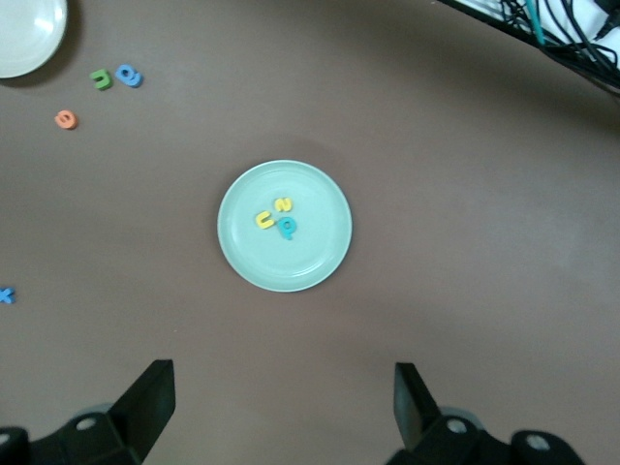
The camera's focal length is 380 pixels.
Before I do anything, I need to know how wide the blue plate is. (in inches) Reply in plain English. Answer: I'd put it at 7.8in.
